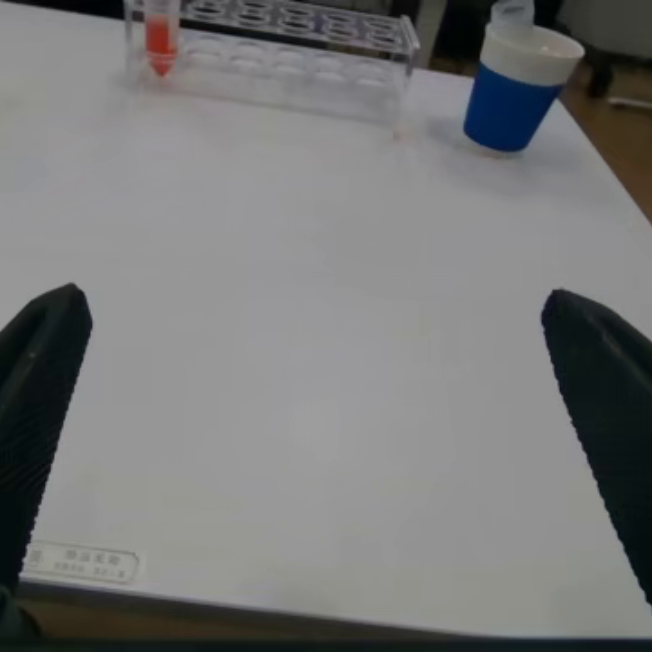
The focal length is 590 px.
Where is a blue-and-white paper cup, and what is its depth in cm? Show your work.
Position in the image: (527, 60)
Edges: (476, 78), (555, 98)
Apparent size = sqrt((555 - 476)^2 + (98 - 78)^2) = 81 px
Physical size ≈ 6.4 cm
Depth = focal length * physical size / apparent size = 590 * 6.4 / 81 = 46.6 cm
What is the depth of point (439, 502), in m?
0.26
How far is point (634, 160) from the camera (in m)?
2.34
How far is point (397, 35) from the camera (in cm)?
50.5
